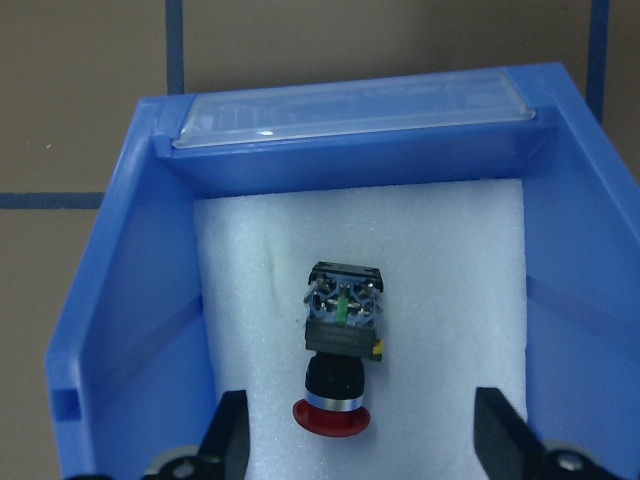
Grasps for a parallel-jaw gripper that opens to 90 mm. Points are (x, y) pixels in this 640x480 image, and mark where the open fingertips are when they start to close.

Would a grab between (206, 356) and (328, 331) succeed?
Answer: No

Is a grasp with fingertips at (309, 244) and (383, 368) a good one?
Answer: No

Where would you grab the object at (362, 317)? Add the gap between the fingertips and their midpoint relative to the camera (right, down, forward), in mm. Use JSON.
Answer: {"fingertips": [[284, 303], [398, 309]], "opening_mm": 59, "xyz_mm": [10, 33, 239]}

